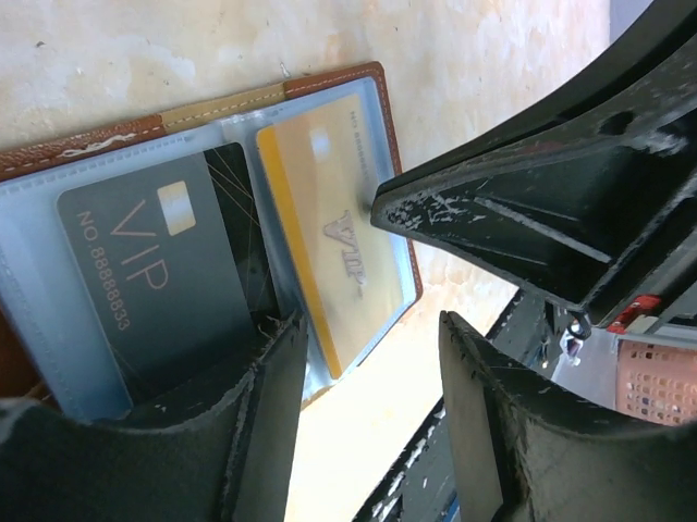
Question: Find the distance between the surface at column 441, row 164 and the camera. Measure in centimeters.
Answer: 15.5

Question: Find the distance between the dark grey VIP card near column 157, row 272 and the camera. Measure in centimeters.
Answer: 10.7

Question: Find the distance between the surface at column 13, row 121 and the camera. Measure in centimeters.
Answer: 9.4

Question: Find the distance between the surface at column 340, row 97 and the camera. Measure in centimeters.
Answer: 15.8

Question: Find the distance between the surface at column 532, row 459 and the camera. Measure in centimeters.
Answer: 6.1

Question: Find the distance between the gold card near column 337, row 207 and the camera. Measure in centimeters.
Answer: 15.8

